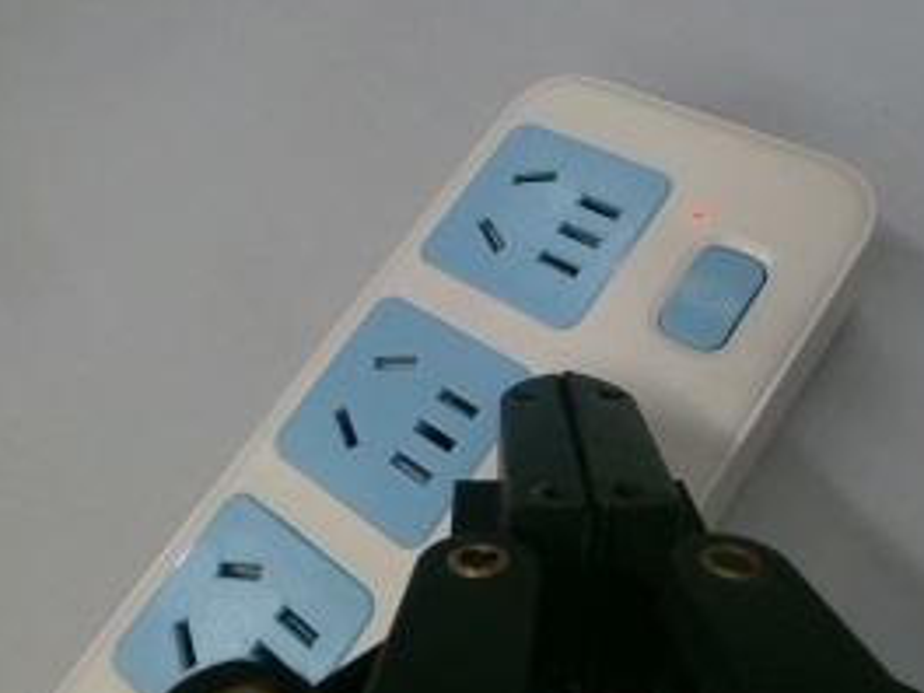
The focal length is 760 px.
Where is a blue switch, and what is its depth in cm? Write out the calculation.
Pixel: (712, 295)
Edge pixels: (680, 278), (742, 317)
Apparent size = √((742 − 680)² + (317 − 278)²) = 73 px
True size ≈ 1.1 cm
Distance from the camera = focal length × true size / apparent size = 760 × 1.1 / 73 = 11.5 cm
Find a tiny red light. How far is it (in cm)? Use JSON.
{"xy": [698, 215], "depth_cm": 12.5}
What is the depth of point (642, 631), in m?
0.074
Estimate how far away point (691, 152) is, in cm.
13.1
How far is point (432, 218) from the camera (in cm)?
14.0
